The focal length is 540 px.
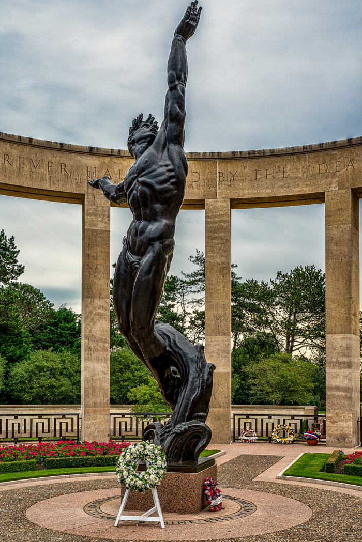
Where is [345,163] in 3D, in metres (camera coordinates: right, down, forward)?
(5.37, -3.51, 17.62)

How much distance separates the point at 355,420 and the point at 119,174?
11.0 meters

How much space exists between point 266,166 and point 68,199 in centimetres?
690

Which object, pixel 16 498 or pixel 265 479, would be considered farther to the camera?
pixel 265 479

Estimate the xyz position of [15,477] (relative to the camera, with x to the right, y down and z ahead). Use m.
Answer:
(-3.33, 4.16, 10.89)

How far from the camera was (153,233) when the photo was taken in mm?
7865

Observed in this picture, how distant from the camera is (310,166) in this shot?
59.4 feet

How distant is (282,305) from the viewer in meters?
40.8

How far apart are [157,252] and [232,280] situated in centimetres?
3446

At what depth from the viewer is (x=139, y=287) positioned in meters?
7.72

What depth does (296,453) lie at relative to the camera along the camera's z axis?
593 inches

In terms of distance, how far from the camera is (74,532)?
6571 mm

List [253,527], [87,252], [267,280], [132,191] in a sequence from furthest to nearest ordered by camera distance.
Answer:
1. [267,280]
2. [87,252]
3. [132,191]
4. [253,527]

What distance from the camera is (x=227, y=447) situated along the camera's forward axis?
653 inches

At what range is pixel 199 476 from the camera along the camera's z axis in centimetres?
756

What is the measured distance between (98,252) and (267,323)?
24587mm

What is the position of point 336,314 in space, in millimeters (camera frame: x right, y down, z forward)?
(4918, 1386, 17044)

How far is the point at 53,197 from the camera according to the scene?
1844 cm

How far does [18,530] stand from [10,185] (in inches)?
491

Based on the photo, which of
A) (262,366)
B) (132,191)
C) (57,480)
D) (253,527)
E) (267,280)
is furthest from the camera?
(267,280)

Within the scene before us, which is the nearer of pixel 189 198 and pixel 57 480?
pixel 57 480

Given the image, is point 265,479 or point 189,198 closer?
point 265,479

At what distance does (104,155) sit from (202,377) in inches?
464
